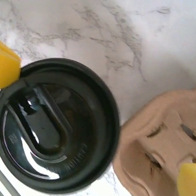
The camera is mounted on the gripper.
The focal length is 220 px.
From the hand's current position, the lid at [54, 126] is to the left.
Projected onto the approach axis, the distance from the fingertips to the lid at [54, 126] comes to 0.040 m.
